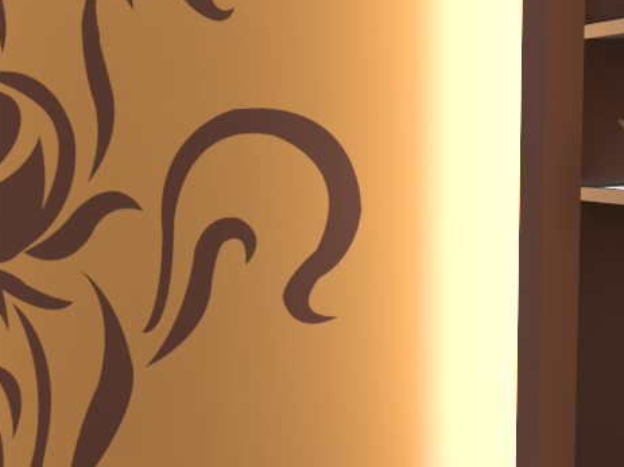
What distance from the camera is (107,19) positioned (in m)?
3.49

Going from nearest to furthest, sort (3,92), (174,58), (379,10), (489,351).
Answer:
1. (3,92)
2. (174,58)
3. (379,10)
4. (489,351)

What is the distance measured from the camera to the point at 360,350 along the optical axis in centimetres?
394

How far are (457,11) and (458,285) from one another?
2.93 ft

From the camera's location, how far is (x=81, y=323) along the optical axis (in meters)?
3.52

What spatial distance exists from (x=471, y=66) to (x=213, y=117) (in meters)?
0.91

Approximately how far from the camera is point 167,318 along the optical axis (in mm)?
3636

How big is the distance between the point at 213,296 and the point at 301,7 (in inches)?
36.5

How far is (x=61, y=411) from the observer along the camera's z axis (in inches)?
138

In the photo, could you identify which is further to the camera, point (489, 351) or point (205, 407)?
point (489, 351)

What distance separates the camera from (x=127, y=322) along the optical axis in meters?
3.58

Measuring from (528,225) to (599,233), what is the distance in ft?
4.79

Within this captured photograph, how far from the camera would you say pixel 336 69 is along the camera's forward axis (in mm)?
3823

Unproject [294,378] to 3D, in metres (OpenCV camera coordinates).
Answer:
(-0.06, 0.47, 3.84)

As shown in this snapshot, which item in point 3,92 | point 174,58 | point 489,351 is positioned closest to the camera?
point 3,92

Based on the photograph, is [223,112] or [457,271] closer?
[223,112]

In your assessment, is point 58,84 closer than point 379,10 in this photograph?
Yes

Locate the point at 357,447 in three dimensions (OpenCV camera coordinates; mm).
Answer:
(153, 710, 3961)

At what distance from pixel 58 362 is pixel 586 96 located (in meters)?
1.66

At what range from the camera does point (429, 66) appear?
397 centimetres

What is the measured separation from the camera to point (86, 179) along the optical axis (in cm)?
350

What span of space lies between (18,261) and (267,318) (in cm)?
82

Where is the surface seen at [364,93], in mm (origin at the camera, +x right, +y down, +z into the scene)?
(161, -439, 3872)
